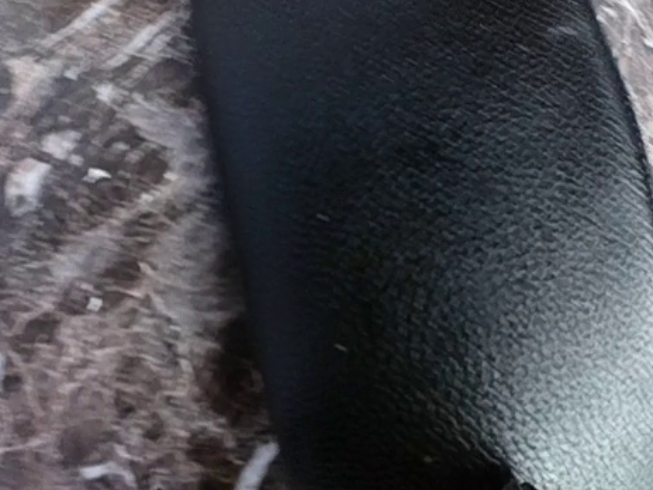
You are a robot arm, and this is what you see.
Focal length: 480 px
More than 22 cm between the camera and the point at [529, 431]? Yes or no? No.
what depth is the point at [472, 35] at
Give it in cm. 12 cm.
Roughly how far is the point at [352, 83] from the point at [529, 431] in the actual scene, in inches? 4 in.
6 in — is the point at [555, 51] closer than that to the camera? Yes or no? Yes.
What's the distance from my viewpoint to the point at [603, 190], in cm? 11 cm.
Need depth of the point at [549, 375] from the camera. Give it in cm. 10 cm.
